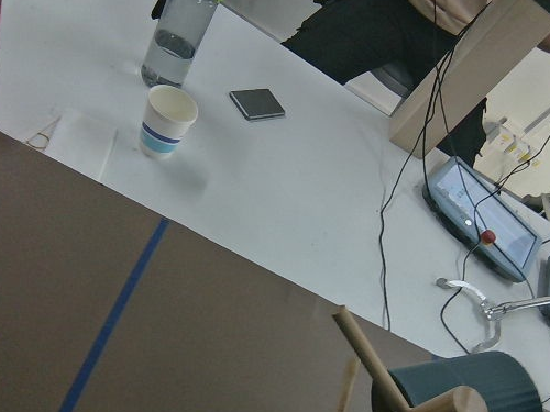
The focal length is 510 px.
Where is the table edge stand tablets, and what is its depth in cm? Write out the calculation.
Position in the image: (484, 221)
Edges: (430, 174), (533, 261)
Size in pixels = √((533 - 430)² + (261 - 174)²) = 135 px
Actual size ≈ 30.6 cm
Depth = focal length · actual size / size in pixels = 510 · 30.6 / 135 = 115.6 cm
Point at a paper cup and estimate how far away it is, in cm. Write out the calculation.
Position in the image: (168, 119)
Edges: (160, 159), (176, 87)
Size in pixels = √((176 - 160)² + (159 - 87)²) = 74 px
Actual size ≈ 10.8 cm
Depth = focal length · actual size / size in pixels = 510 · 10.8 / 74 = 74.4 cm
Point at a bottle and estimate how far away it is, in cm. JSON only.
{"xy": [176, 42], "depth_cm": 78.4}
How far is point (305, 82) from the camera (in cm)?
111.6
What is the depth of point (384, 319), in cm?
85.2
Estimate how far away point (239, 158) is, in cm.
87.5
